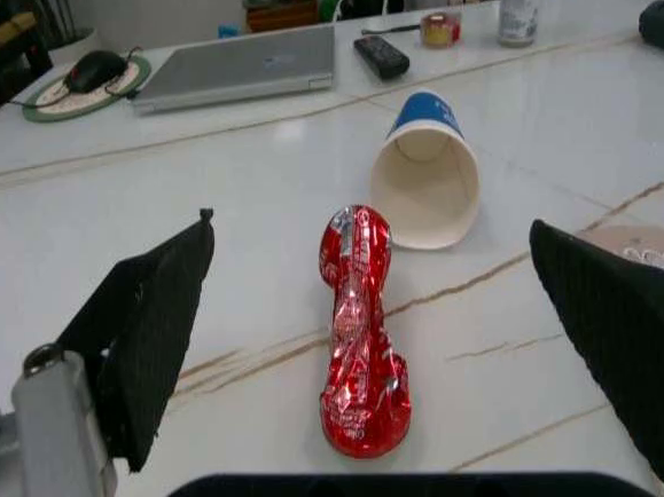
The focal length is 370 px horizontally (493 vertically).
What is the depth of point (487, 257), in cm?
30.2
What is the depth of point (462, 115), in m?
0.447
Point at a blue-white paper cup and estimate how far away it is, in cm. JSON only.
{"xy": [423, 171], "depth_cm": 37.3}
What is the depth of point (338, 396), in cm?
20.5
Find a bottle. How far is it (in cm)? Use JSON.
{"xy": [517, 30], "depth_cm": 53.7}
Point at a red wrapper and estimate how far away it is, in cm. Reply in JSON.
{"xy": [365, 399], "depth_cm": 20.2}
